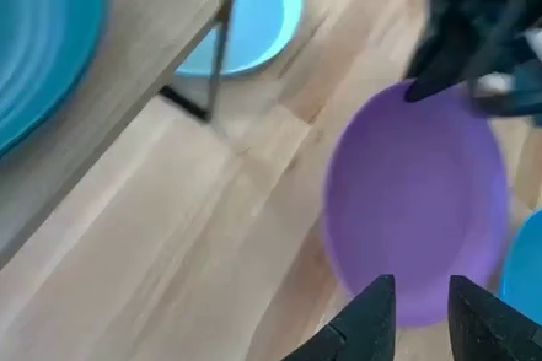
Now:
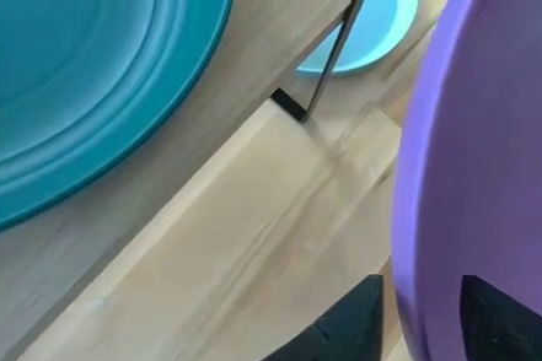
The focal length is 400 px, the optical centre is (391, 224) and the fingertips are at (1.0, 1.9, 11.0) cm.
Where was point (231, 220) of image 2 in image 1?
[147, 219]
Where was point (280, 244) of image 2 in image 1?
[200, 236]
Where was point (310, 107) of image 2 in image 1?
[210, 109]
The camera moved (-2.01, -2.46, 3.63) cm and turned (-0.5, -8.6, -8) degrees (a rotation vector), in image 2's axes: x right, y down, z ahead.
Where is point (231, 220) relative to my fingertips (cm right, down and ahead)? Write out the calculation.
In image 1: (147, 219)
Lens distortion: small
With the camera's turn undone = (147, 219) rotated by (0.5, 8.6, 8) degrees = (226, 189)
Disparity in y = 189 − 220 = -31 px
Pixels from centre = 189 − 224 = -35 px
Depth = (focal length × move down − pixels from centre × move ahead) ÷ disparity = (400 × (-2.46) − (-35) × 3.63) ÷ (-31) = (-984 − (-127.05)) ÷ (-31) = -856.95 ÷ (-31) = 27.6 cm
Right of the camera = (x − centre x) × depth ÷ focal length = (231 − 391) × 27.6 ÷ 400 = -11.0 cm
Down from the camera = (y − centre y) × depth ÷ focal length = (220 − 224) × 27.6 ÷ 400 = -0.3 cm
Offset = (right, down, depth) − fingertips = (-11.0, -0.3, 27.6) − (1.0, 1.9, 11.0) = (-12.0, -2.2, 16.6) cm
Between the fingers? no
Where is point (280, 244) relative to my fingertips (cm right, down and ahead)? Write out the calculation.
In image 1: (200, 236)
Lens distortion: small
With the camera's turn undone = (200, 236) rotated by (0.5, 8.6, 8) degrees = (270, 211)
Disparity in y = 211 − 244 = -33 px
Pixels from centre = 211 − 224 = -13 px
Depth = (focal length × move down − pixels from centre × move ahead) ÷ disparity = (400 × (-2.46) − (-13) × 3.63) ÷ (-33) = (-984 − (-47.19)) ÷ (-33) = -936.81 ÷ (-33) = 28.4 cm
Right of the camera = (x − centre x) × depth ÷ focal length = (280 − 391) × 28.4 ÷ 400 = -7.9 cm
Down from the camera = (y − centre y) × depth ÷ focal length = (244 − 224) × 28.4 ÷ 400 = 1.4 cm
Offset = (right, down, depth) − fingertips = (-7.9, 1.4, 28.4) − (1.0, 1.9, 11.0) = (-8.9, -0.5, 17.4) cm
Between the fingers? no
